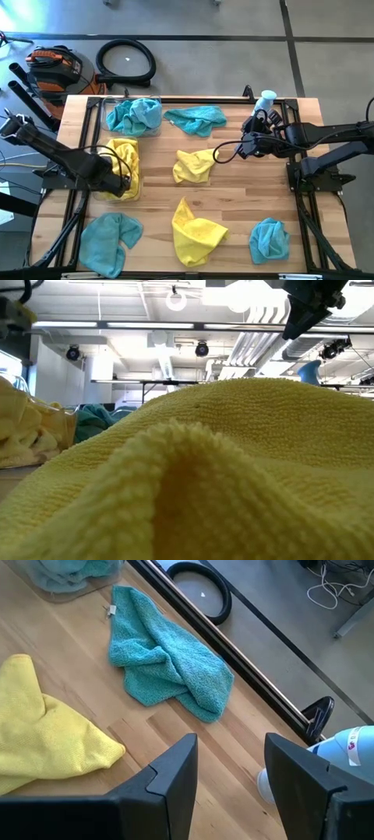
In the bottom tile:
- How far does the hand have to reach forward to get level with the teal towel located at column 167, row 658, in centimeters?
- 26.8 centimeters.
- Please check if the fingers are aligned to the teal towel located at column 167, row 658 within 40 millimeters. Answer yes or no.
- No.
